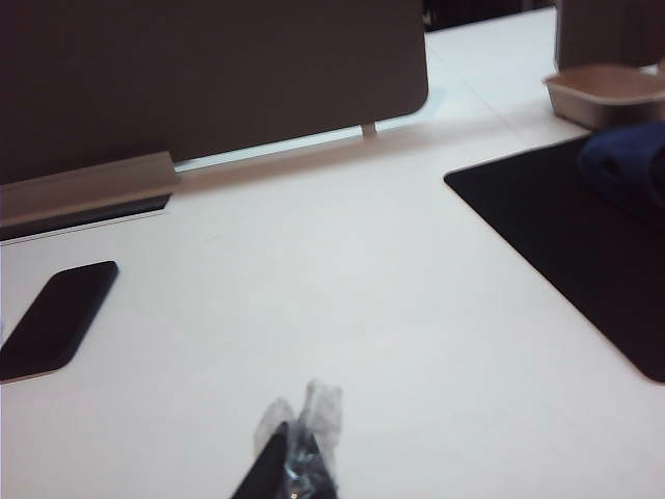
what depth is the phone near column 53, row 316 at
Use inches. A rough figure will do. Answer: Roughly 19 inches
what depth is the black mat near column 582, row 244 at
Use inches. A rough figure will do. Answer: Roughly 17 inches
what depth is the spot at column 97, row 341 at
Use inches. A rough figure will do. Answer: Roughly 18 inches
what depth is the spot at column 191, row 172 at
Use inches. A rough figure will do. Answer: Roughly 32 inches
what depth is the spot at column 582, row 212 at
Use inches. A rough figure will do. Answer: Roughly 19 inches
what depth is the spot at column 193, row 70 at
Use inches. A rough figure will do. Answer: Roughly 28 inches
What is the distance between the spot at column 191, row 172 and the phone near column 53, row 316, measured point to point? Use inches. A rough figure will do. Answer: Roughly 15 inches
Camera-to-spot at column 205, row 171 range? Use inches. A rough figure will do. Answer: Roughly 31 inches
